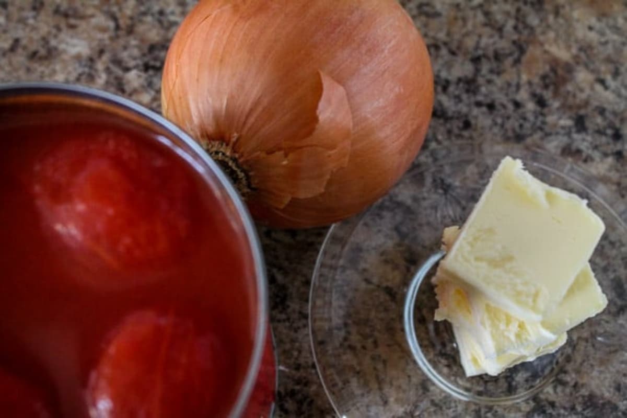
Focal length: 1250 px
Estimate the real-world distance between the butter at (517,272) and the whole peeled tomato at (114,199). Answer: 12.1cm
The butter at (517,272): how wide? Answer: 4.7cm
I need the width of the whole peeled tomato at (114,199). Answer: 3.7cm
